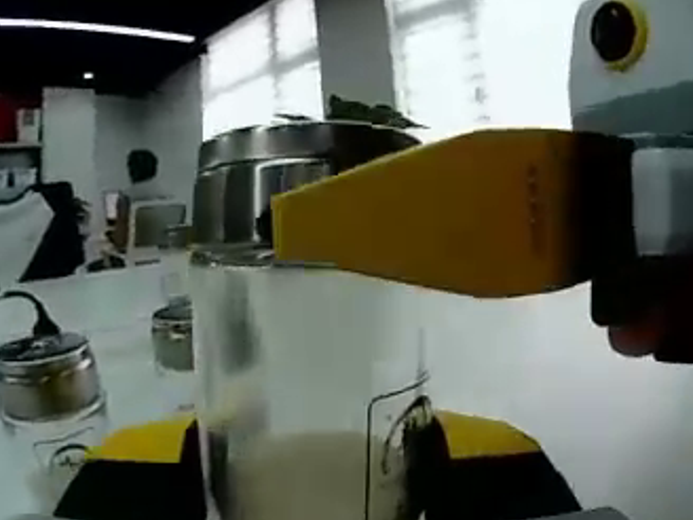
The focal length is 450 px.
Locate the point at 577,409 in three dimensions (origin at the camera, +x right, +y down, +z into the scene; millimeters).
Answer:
(142, 93, 235)

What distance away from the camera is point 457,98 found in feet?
7.950

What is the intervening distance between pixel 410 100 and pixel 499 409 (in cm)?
263.2

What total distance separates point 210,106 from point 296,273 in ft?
14.724

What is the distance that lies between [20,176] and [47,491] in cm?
513.3

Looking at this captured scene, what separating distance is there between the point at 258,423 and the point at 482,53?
2614 mm

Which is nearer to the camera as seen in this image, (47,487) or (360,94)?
(47,487)

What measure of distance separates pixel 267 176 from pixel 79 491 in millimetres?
74

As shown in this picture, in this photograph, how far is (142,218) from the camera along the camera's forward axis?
245.0 centimetres

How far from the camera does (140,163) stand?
2.643 meters

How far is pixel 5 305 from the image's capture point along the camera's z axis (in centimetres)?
61.6

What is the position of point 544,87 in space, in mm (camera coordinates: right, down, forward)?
(1068, -890, 2074)

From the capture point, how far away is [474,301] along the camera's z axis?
1.746 feet

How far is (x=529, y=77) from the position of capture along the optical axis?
2.115 meters

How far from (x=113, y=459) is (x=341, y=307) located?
6.3 cm

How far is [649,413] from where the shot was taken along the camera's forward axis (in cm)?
20.6

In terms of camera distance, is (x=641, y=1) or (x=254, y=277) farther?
(x=641, y=1)

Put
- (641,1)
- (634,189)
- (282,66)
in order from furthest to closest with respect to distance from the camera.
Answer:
(282,66) → (641,1) → (634,189)

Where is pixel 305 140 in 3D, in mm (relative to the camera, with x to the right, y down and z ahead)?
(-7, -21, 76)

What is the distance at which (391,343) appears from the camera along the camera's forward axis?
8.5cm

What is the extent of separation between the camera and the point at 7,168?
12.239 ft

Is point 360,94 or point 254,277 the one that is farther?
point 360,94

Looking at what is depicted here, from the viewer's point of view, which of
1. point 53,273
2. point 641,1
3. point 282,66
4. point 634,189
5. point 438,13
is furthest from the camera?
point 282,66
